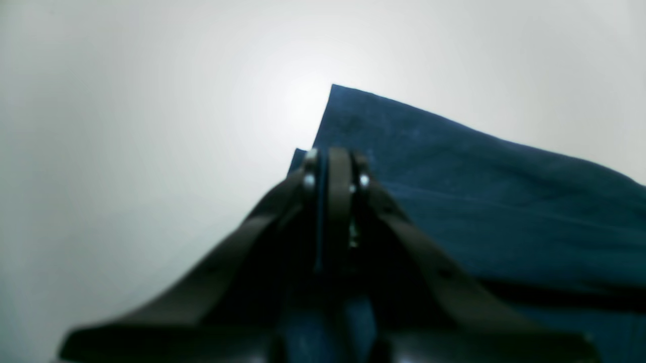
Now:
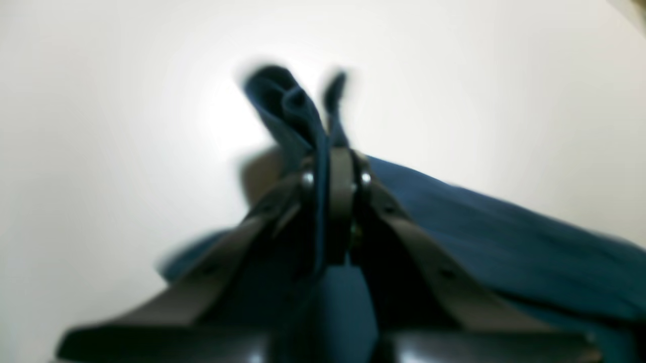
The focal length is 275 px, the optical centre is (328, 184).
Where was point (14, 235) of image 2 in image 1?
[99, 261]
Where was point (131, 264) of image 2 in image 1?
hidden
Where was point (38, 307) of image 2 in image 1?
hidden
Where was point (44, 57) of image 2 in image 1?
[122, 63]
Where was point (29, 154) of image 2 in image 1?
[111, 170]
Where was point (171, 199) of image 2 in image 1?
hidden
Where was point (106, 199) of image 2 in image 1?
[189, 221]
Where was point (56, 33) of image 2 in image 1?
[132, 36]
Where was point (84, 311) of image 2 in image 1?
hidden
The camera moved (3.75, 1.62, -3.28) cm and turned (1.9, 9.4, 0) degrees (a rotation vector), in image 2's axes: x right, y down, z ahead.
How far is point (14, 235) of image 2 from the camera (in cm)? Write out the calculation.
Match in image 1: (99, 261)
Lens distortion: too large to triangulate
Depth: about 15.5 cm
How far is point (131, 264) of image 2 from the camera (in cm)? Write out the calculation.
Match in image 1: hidden, so can't triangulate
Depth: about 16.6 cm
